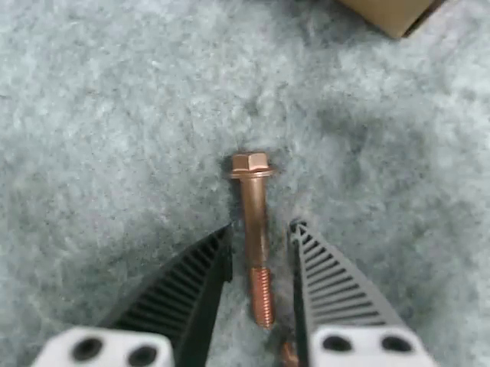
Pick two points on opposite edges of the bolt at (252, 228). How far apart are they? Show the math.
Actual size ≈ 6.8 cm
Edges: (252, 152), (253, 312)
Apparent size = sqrt((253 - 252)^2 + (312 - 152)^2) = 160 px
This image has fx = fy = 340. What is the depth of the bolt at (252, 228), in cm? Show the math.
Depth = focal length * actual size / apparent size = 340 * 6.8 / 160 = 14.4 cm
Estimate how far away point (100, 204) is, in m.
0.15
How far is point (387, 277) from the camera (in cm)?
14.0
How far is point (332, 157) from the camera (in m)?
0.14
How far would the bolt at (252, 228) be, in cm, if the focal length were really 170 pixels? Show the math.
Depth = focal length * actual size / apparent size = 170 * 6.8 / 160 = 7.2 cm
